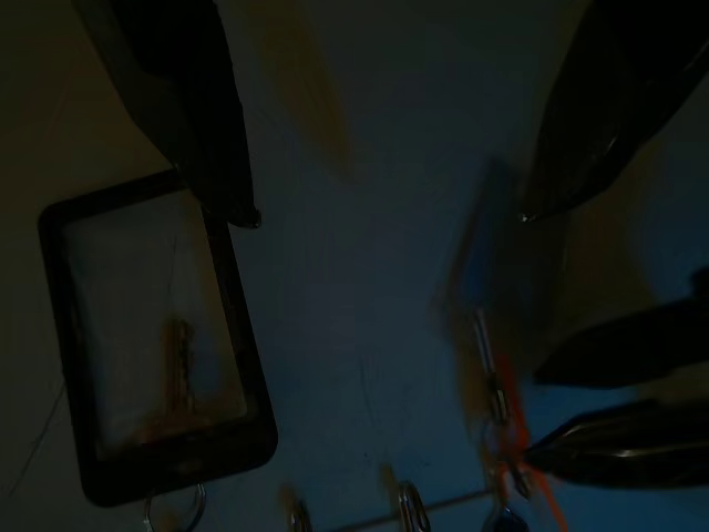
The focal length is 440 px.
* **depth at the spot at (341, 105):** 18.5 centimetres.
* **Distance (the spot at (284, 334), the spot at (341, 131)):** 8.7 centimetres.
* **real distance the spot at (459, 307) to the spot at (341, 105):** 9.7 centimetres.
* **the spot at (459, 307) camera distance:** 17.6 centimetres.
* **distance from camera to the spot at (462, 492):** 16.4 centimetres.
